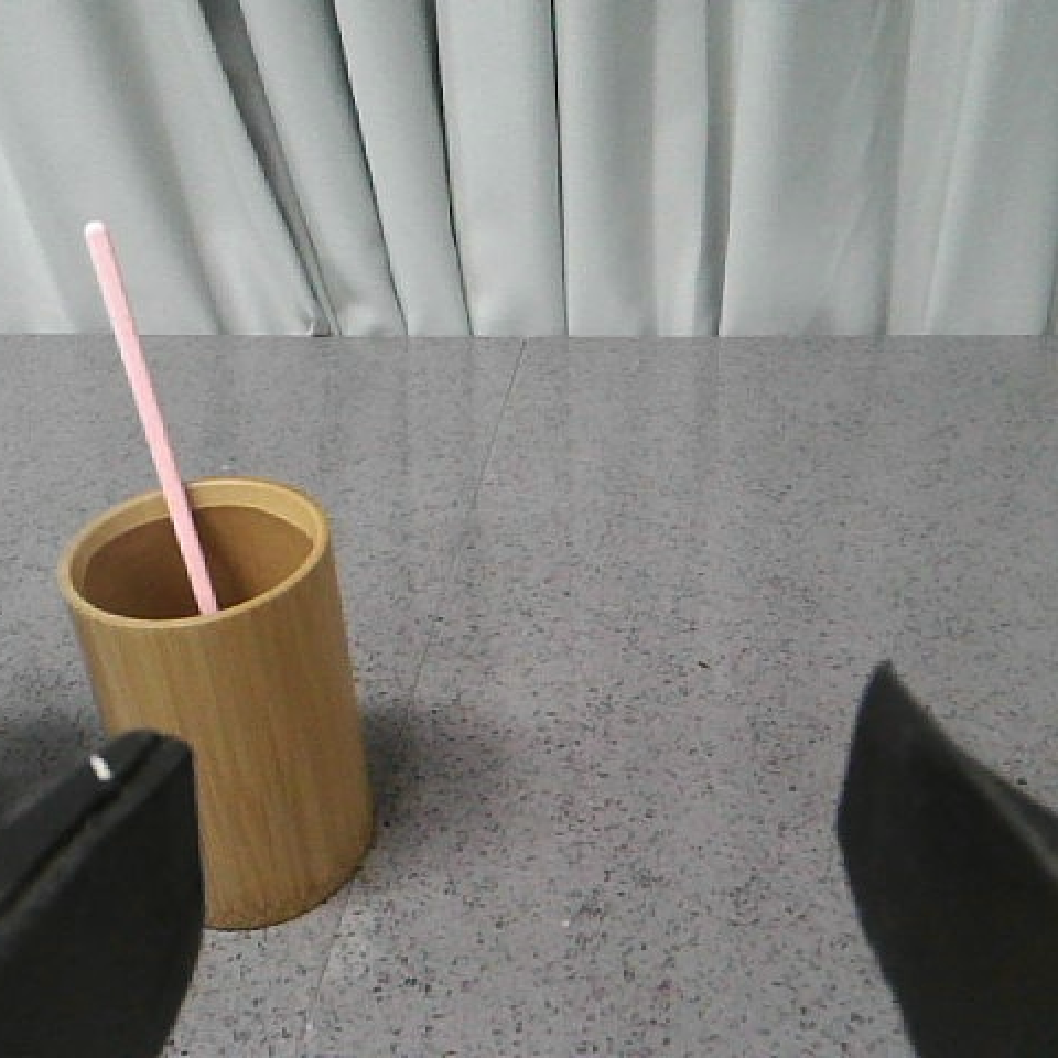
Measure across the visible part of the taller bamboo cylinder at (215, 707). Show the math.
Real size ≈ 7.5 cm
Endpoints: (114, 733), (353, 673)
Apparent size = √((353 − 114)² + (733 − 673)²) = 246 px
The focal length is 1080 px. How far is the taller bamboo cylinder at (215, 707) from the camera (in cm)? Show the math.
Depth = focal length × real size / apparent size = 1080 × 7.5 / 246 = 32.9 cm
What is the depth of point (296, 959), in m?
0.357
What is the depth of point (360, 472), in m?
0.635
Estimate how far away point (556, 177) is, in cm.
73.0
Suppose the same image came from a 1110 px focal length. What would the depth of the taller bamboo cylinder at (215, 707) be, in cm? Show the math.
Depth = focal length × real size / apparent size = 1110 × 7.5 / 246 = 33.8 cm
